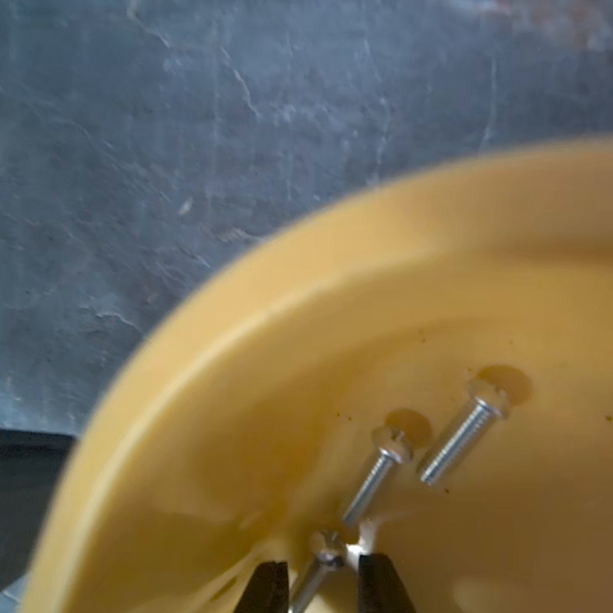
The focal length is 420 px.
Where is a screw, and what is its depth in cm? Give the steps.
Location: (485, 408)
Edges: (437, 482), (495, 386)
Apparent size = √((495 − 437)² + (482 − 386)²) = 112 px
True size ≈ 2.3 cm
Distance from the camera = focal length × true size / apparent size = 420 × 2.3 / 112 = 8.6 cm
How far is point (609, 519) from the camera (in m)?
0.082
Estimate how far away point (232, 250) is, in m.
0.109
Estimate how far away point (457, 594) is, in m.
0.093
